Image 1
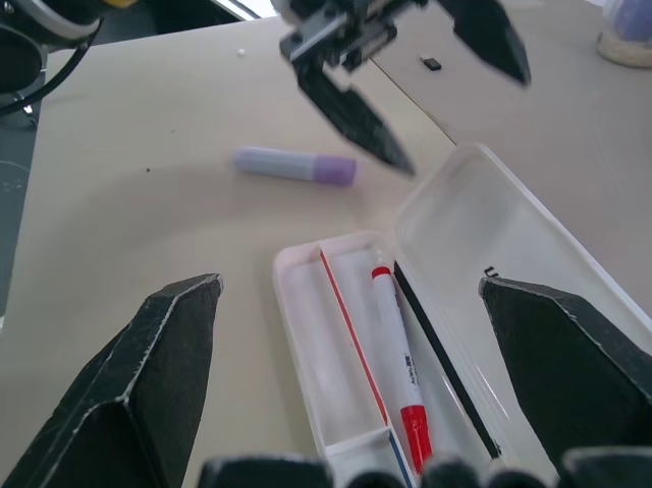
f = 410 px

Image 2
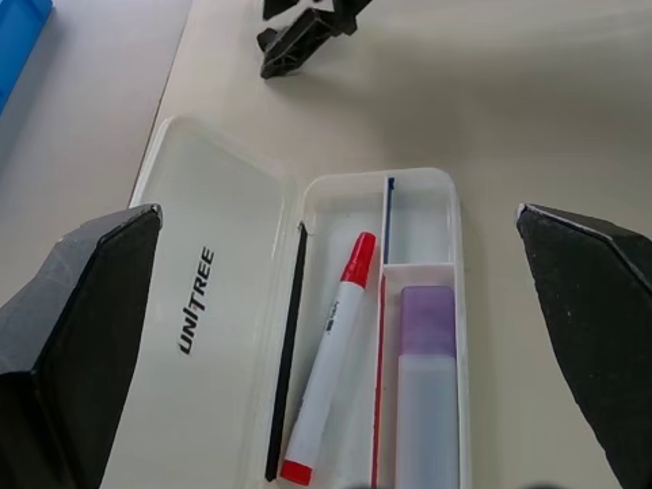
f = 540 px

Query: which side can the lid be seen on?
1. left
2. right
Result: 1. left
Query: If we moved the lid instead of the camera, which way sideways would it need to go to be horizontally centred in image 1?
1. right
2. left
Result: 2. left
